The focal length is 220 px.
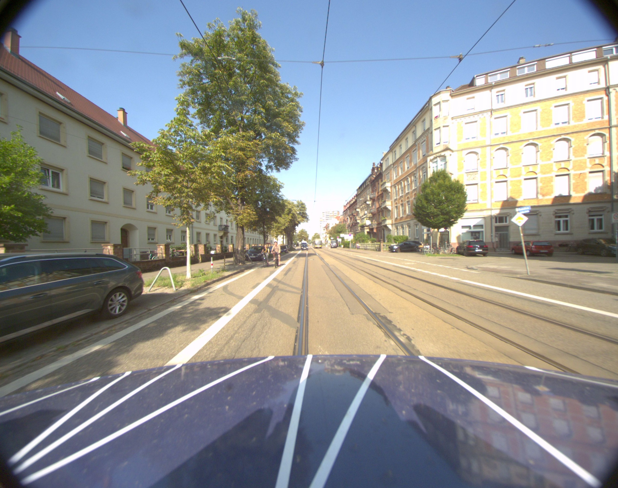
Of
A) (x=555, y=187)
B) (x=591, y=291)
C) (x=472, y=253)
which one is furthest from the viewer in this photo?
(x=555, y=187)

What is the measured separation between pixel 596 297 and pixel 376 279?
248 inches

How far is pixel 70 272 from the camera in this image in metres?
4.18

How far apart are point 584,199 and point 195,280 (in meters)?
37.0

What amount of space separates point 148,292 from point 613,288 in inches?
589

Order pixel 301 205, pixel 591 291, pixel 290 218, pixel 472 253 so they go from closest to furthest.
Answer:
1. pixel 591 291
2. pixel 472 253
3. pixel 290 218
4. pixel 301 205

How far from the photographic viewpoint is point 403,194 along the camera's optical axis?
3794 centimetres

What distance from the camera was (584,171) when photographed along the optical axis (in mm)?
22790

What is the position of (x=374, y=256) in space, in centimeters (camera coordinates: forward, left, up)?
(2502, -747, -118)

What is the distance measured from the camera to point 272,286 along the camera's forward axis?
8626 millimetres

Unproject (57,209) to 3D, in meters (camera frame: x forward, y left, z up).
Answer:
(13.12, 15.29, 2.23)

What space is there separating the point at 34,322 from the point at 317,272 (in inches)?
400

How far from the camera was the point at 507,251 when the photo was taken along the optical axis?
25179 mm

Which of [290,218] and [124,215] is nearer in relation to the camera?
[124,215]

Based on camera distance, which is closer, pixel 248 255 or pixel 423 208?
pixel 248 255

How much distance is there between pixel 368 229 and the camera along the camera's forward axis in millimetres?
56746

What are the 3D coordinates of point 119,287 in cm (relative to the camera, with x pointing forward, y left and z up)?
(496, 437, -95)

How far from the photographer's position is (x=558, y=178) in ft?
77.7

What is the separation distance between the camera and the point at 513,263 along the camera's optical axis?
1568 cm

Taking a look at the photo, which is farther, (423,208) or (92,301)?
(423,208)

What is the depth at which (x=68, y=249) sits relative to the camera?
13.7 metres

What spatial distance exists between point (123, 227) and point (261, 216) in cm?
1364

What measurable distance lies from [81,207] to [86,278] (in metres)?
15.2
